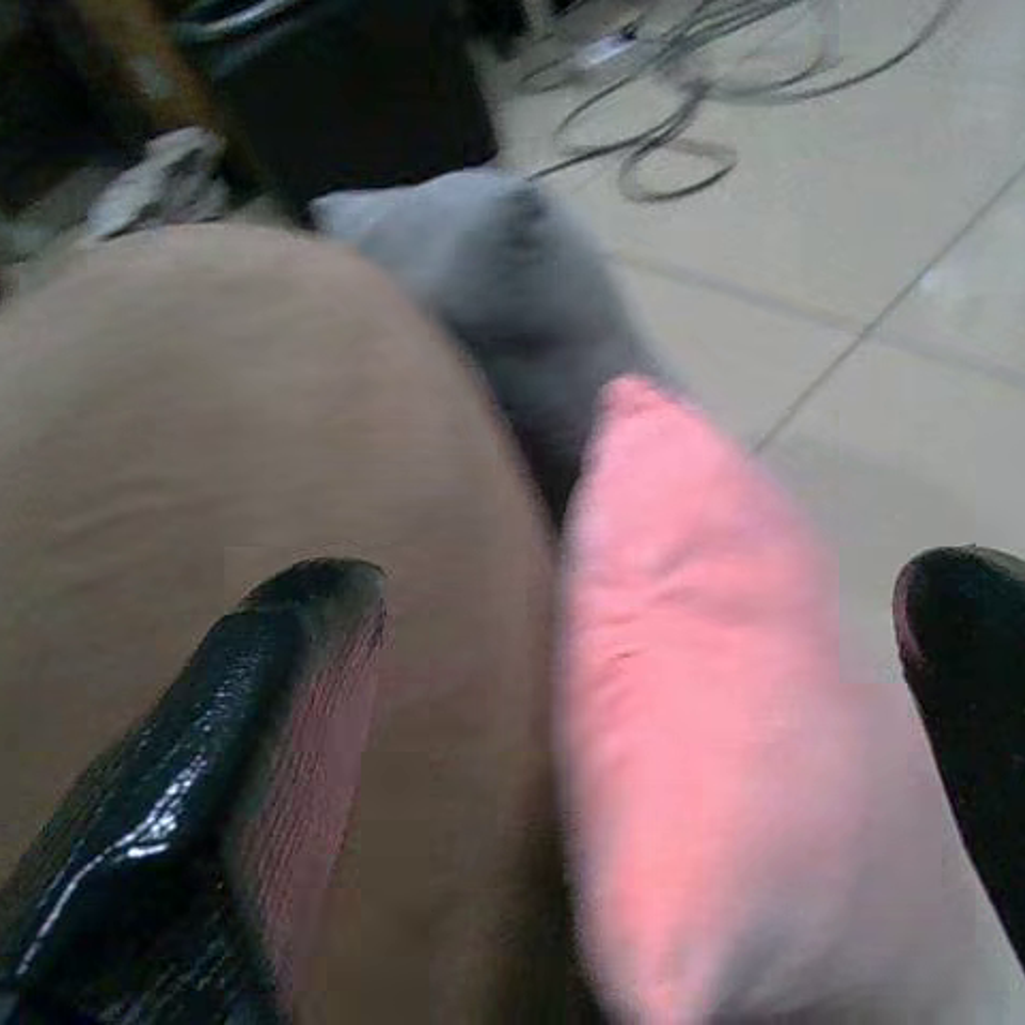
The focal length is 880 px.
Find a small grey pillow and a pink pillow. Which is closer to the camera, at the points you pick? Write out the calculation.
Small grey pillow: at (483, 246), depth ≈ 54.4 cm
Pink pillow: at (720, 746), depth ≈ 31.9 cm
Depths: 31.9 < 54.4
Closer: pink pillow
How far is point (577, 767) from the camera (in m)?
0.337
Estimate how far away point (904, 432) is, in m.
0.831
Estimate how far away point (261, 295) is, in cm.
51.3
